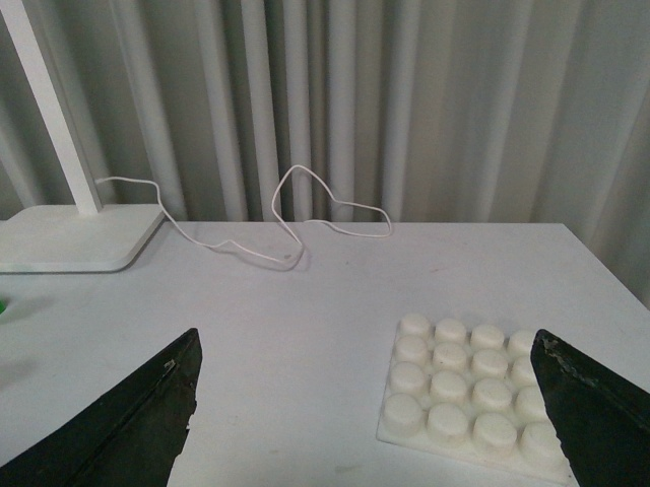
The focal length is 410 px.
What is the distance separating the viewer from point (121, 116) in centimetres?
58.9

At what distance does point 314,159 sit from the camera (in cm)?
58.0

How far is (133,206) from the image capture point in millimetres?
609

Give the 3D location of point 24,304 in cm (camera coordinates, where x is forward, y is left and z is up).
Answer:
(44.1, 33.1, -6.2)

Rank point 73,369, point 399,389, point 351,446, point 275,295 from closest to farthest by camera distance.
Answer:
point 351,446 → point 399,389 → point 73,369 → point 275,295

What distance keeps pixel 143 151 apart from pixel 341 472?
0.535m

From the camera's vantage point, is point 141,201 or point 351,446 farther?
point 141,201

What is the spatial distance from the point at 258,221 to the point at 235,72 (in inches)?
8.71

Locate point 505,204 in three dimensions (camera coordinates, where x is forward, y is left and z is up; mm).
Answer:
(612, -273, 67)

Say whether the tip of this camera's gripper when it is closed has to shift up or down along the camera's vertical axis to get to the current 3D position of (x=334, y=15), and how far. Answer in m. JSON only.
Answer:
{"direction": "up", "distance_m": 0.298}

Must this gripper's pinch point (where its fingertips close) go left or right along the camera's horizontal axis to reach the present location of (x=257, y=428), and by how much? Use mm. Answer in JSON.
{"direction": "left", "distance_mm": 60}

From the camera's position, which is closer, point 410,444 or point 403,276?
point 410,444

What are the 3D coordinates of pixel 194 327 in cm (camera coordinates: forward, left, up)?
(40.6, 13.2, -7.9)

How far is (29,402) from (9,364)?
0.061m

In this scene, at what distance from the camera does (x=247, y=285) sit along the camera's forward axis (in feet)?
1.524

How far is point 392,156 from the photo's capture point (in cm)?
56.6

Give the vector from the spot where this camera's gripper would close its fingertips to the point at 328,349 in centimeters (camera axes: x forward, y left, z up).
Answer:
(27.8, 0.5, -7.2)

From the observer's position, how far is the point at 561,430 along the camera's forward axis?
0.088 m

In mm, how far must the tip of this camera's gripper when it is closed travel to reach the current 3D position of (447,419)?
240

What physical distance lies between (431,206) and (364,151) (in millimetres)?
145

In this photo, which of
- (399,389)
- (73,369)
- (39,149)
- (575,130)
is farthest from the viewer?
(39,149)

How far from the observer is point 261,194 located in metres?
0.601

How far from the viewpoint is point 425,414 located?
31.6 cm

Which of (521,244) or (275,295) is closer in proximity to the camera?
(275,295)

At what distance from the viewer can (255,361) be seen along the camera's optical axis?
367 mm

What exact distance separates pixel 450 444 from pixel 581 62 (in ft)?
1.660

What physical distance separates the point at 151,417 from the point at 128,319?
0.386 meters
